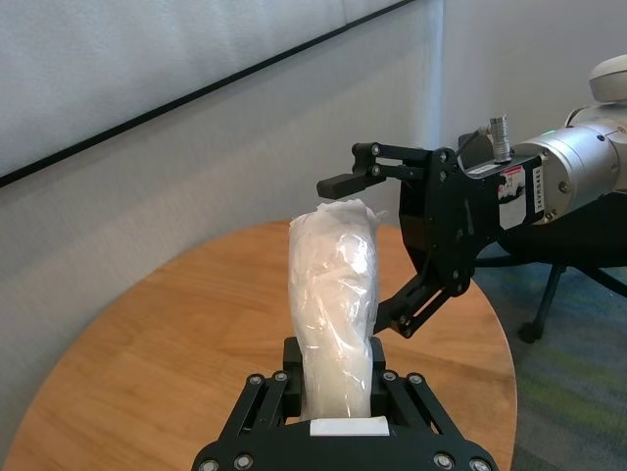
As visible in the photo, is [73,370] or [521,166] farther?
[73,370]

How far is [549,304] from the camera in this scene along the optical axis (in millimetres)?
1234

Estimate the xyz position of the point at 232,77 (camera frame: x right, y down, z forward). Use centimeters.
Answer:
(-13.4, -28.6, 67.5)

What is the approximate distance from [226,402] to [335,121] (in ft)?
2.285

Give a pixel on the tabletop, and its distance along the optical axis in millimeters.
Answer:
(176, 334), 542 millimeters

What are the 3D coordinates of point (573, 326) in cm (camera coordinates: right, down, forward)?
(85.6, 28.0, 123.2)

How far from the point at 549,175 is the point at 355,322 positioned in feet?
0.582

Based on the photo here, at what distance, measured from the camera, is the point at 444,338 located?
42.9 cm

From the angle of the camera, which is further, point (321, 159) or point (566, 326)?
point (566, 326)

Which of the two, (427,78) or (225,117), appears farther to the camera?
(427,78)

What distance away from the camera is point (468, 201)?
220mm

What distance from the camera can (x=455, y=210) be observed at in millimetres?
216

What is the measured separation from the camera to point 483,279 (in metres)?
1.507

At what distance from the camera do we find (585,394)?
105.7 centimetres

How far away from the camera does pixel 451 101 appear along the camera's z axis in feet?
3.966

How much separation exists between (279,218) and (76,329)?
45.0 cm

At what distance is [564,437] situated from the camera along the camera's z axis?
3.238 feet

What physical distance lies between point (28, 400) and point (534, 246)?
112.4cm
